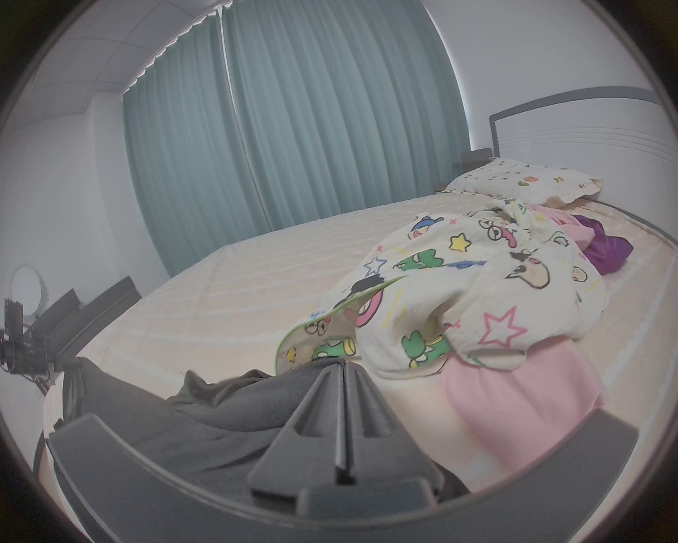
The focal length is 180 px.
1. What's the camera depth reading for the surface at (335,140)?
The depth is 113.7 centimeters.
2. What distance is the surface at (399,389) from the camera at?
It's about 12.5 centimeters away.
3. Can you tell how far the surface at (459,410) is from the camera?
9.2 centimeters, roughly.
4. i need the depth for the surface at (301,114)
I'd say 105.2 centimeters.
